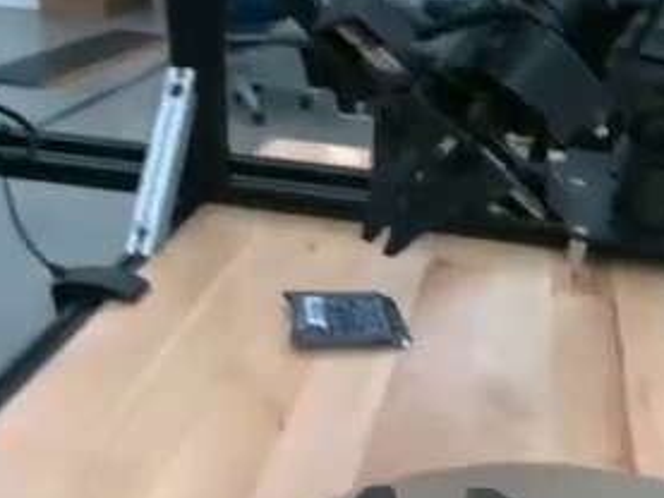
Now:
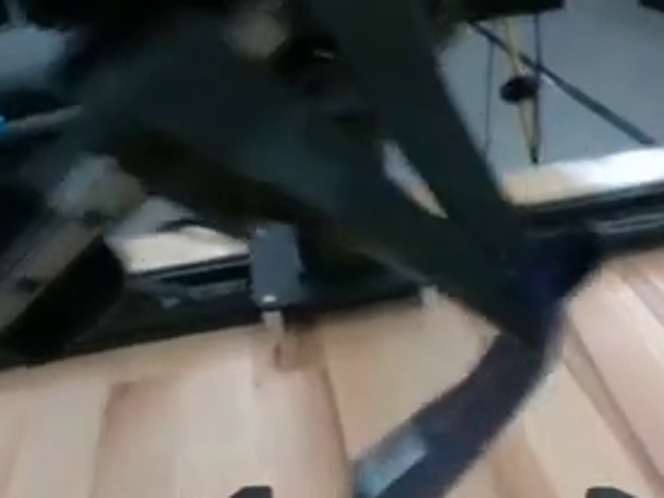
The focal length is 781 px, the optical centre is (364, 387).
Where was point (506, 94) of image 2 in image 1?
out of view
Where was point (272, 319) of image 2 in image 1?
[576, 248]
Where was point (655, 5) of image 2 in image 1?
out of view
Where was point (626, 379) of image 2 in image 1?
out of view
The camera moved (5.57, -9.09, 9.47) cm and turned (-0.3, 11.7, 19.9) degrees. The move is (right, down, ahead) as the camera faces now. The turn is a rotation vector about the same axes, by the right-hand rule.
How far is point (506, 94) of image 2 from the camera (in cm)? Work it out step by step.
In image 1: out of view, so can't triangulate
Estimated depth ≈ 118.8 cm
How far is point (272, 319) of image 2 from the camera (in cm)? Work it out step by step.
In image 1: (576, 248)
Lens distortion: small
With the camera's turn undone = (576, 248) rotated by (0.3, -11.7, -19.9) degrees = (356, 212)
Disparity in y = 212 − 319 = -107 px
Pixels from centre = 212 − 387 = -175 px
Depth = (focal length × move down − pixels from centre × move ahead) ÷ disparity = (781 × (-9.09) − (-175) × 9.47) ÷ (-107) = (-7099.29 − (-1657.25)) ÷ (-107) = -5442.04 ÷ (-107) = 50.9 cm
